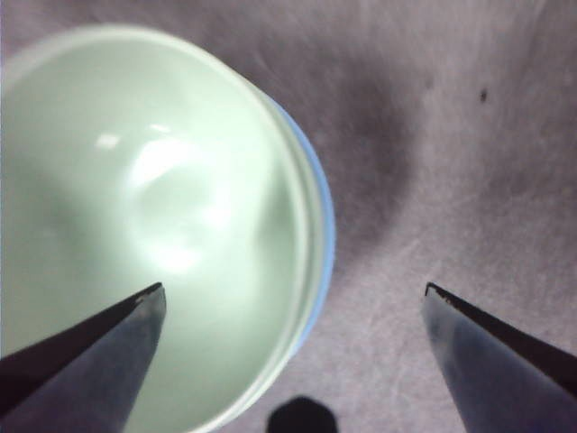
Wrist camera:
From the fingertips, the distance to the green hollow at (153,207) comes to 11 cm.
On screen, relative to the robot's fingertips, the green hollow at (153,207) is higher.
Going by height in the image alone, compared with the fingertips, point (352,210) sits higher.
